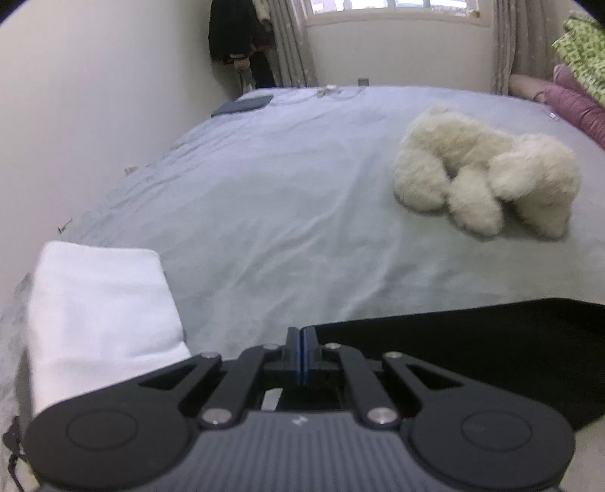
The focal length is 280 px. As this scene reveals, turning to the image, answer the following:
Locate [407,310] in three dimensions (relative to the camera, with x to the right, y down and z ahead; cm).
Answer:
(10.1, 4.1, 24.7)

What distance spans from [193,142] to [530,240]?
936mm

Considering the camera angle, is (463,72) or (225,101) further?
(225,101)

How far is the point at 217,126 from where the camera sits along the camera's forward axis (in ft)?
3.05

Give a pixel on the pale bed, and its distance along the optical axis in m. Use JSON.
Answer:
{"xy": [265, 212], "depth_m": 0.414}

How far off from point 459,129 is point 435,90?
2.901 feet

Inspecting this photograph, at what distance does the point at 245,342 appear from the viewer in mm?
258

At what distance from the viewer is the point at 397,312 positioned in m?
0.25

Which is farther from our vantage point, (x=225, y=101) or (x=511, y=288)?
(x=225, y=101)

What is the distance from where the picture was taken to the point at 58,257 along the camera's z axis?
22.4cm

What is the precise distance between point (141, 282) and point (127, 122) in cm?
152.5

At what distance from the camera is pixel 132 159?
4.460ft

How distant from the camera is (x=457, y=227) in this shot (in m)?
0.32

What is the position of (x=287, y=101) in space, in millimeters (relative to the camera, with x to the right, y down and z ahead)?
(-48, -676, 1020)

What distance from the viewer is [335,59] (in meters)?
1.83

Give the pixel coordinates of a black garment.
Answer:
(473, 348)

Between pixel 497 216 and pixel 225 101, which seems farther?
pixel 225 101

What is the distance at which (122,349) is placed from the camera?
19.5 cm

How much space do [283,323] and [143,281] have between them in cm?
16.3
